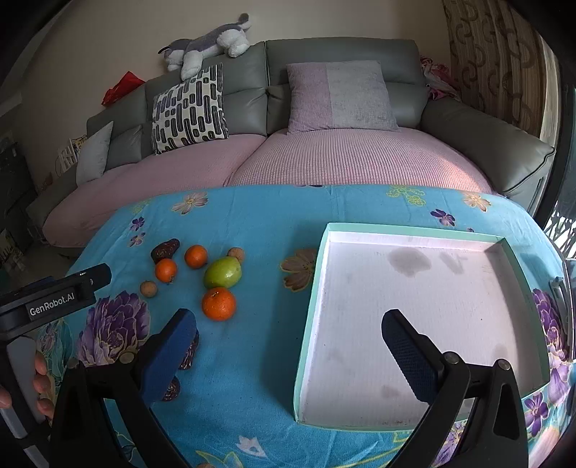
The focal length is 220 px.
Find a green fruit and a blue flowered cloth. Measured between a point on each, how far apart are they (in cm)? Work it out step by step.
Green fruit: pixel (225, 272), depth ≈ 25.9 cm
Blue flowered cloth: pixel (229, 412), depth ≈ 15.8 cm
Difference in the image plane ≈ 12.4 cm
Depth difference = 25.9 - 15.8 = 10.1 cm
Distance = √(difference in the image plane² + depth difference²) = √(12.4² + 10.1²) = 16.0 cm
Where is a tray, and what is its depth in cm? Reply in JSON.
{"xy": [460, 286], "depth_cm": 21.2}
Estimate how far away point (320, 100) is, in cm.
65.7
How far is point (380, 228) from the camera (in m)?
0.270
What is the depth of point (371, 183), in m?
0.436
